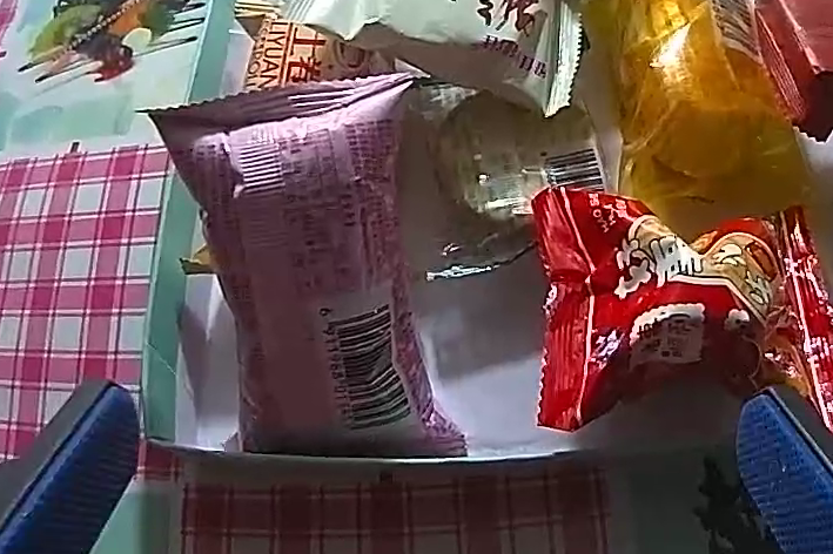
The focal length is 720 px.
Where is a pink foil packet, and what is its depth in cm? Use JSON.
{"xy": [291, 175], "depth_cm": 16.0}
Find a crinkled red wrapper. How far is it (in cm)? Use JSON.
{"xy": [644, 308], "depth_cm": 15.8}
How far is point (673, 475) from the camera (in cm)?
18.3
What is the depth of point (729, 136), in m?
0.197
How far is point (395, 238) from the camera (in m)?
0.173
